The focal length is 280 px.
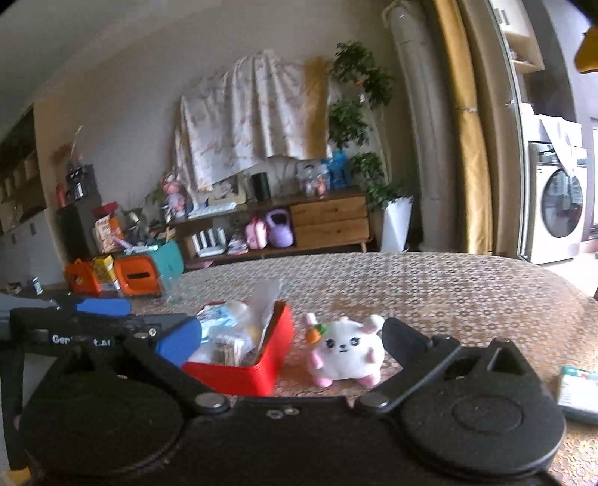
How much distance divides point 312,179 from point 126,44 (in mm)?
2375

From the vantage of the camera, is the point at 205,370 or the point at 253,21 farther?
the point at 253,21

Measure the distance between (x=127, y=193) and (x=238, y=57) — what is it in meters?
1.603

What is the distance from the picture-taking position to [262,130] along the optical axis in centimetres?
183.7

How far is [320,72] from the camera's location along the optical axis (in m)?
1.678

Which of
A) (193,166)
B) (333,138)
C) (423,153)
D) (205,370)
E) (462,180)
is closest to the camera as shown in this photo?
(205,370)

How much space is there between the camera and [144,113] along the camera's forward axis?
6.568 ft

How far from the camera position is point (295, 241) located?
75.97 inches

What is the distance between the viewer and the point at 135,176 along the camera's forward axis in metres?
2.219

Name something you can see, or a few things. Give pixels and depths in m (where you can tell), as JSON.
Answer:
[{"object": "bunny", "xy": [345, 347], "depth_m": 0.344}, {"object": "box", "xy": [239, 374], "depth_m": 0.355}, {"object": "teal packet", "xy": [579, 389]}]

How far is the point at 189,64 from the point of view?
1800mm

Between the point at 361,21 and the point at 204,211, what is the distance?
193.2 centimetres

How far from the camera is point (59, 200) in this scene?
2201 mm

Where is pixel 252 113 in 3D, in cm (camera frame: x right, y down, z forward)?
(-29.8, -103.6, 183.0)

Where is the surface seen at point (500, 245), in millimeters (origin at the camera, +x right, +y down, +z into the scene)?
(1290, -65, 1385)

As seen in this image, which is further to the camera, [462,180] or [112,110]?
[112,110]

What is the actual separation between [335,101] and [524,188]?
136.4 cm

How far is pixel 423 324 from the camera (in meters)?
0.459
